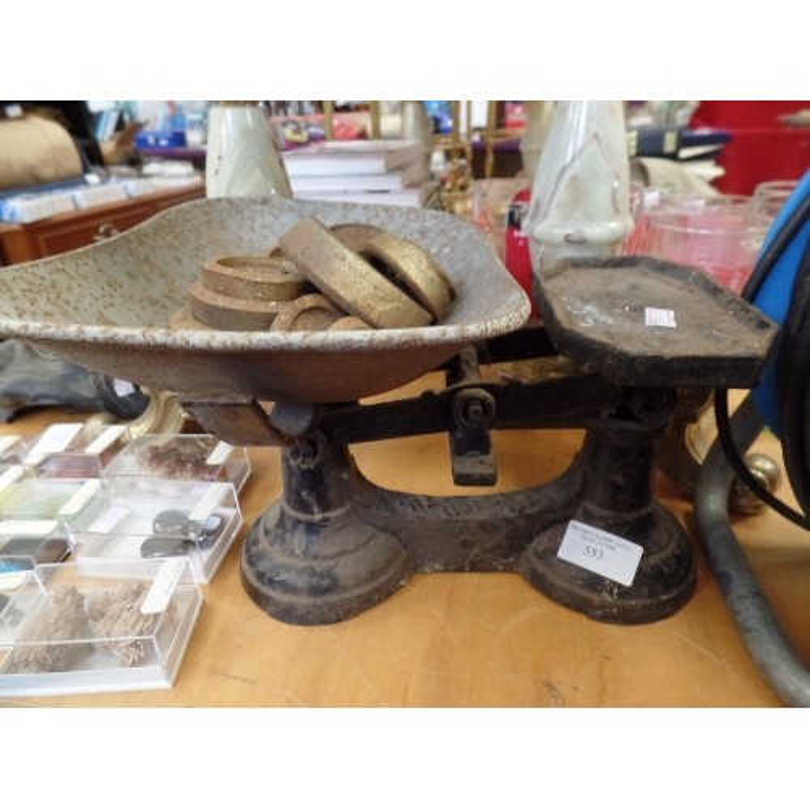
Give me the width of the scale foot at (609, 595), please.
About 3.5 inches.
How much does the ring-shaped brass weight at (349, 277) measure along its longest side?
About 3.2 inches.
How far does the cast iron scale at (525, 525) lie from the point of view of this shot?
About 19.7 inches.
